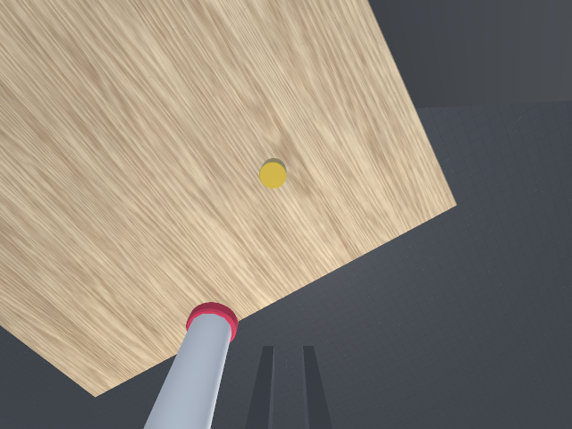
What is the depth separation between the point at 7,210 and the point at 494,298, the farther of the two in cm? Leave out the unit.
109.2
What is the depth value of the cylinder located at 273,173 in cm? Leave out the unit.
35.3
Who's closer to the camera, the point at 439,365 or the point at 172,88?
point at 172,88
